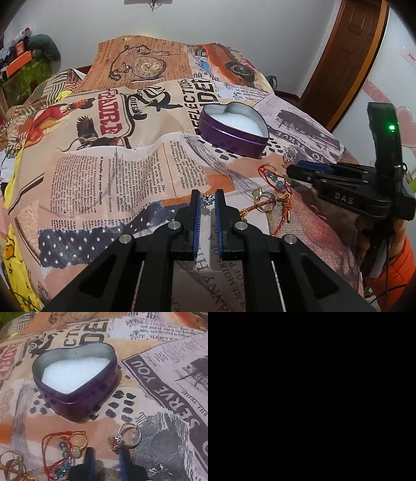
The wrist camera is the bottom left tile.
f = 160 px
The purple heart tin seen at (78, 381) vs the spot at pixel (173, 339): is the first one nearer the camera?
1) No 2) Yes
2)
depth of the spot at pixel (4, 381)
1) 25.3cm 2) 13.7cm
1)
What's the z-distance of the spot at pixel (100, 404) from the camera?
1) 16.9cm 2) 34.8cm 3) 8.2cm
1)
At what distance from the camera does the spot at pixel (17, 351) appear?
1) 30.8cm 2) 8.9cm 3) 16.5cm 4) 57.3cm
1)
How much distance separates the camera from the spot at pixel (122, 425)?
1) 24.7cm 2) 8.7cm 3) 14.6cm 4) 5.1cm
3)
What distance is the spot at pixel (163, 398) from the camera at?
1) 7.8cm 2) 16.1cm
2)
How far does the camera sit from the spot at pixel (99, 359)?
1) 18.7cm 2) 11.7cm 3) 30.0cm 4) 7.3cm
1)
